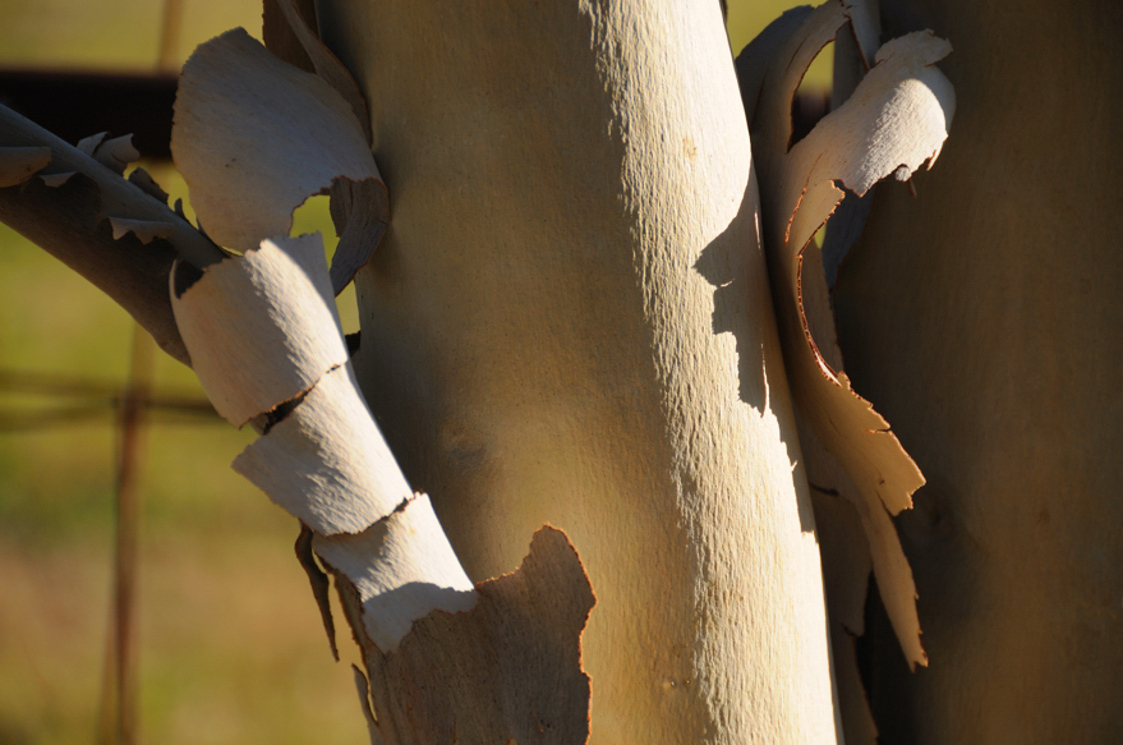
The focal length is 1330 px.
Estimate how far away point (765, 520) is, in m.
0.49
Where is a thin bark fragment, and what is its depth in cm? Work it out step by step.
Position in the image: (268, 146)
Edge pixels: (189, 59), (371, 251)
Size in the image = √((371 − 189)² + (251 − 59)²) = 265 px
Physical size ≈ 9.3 cm
Distance = focal length × physical size / size in the image = 1330 × 9.3 / 265 = 46.7 cm
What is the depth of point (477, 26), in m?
0.47
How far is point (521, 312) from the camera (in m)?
0.48
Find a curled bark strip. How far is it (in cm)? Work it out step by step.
Position in the image: (318, 435)
Edge pixels: (226, 262), (410, 622)
Size in the image = √((410 − 226)² + (622 − 262)²) = 404 px
Physical size ≈ 13.5 cm
Distance = focal length × physical size / size in the image = 1330 × 13.5 / 404 = 44.4 cm
